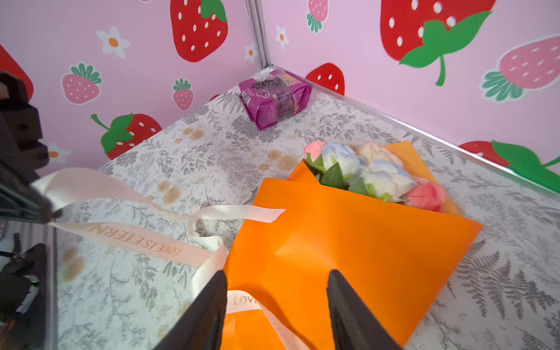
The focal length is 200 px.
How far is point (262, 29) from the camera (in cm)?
67.3
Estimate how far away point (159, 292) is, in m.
0.318
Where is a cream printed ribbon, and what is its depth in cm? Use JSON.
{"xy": [74, 185], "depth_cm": 12.5}
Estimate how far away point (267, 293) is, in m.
0.272
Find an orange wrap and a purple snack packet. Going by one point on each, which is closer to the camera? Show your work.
Orange wrap: pixel (397, 248), depth ≈ 26.1 cm
Purple snack packet: pixel (275, 95), depth ≈ 47.7 cm
Compare the depths: 26.1 < 47.7
Closer to the camera: orange wrap
